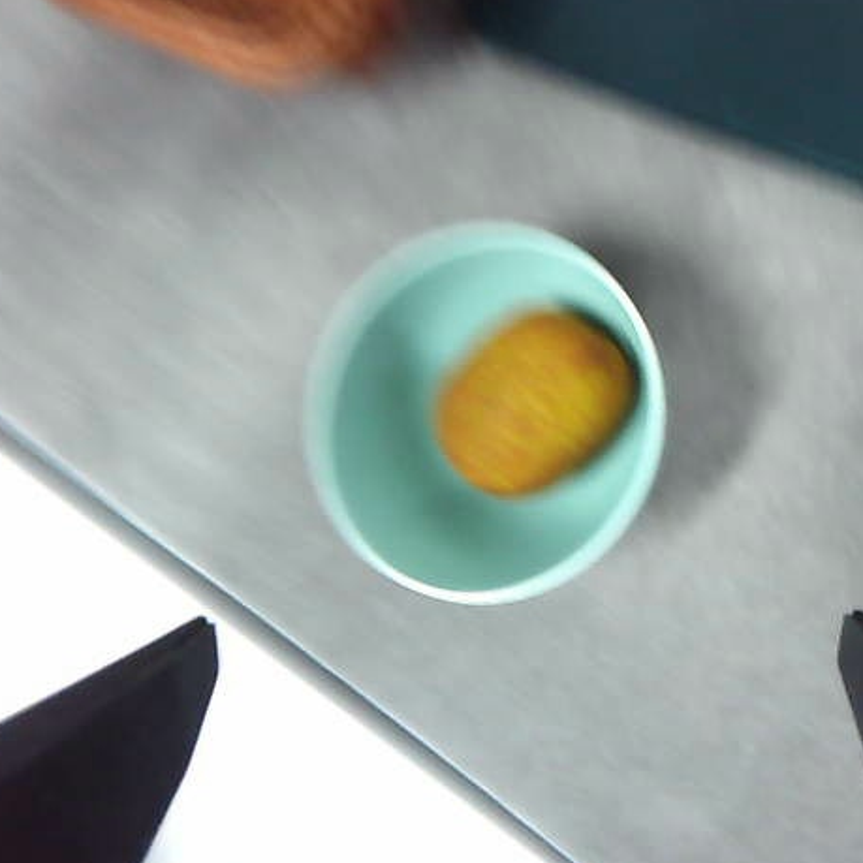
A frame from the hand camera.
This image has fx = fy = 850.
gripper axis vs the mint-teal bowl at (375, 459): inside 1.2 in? no
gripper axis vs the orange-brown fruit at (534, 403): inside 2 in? yes
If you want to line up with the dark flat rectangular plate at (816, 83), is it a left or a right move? right
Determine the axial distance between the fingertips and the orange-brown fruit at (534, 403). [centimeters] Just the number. 15.4
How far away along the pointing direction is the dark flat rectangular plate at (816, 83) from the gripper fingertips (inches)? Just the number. 8.3
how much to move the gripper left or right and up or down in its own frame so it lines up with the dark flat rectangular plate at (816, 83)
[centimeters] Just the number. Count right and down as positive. 9.8, -8.0
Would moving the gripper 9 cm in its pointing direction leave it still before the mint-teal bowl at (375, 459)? yes
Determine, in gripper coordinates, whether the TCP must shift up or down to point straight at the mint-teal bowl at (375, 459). down
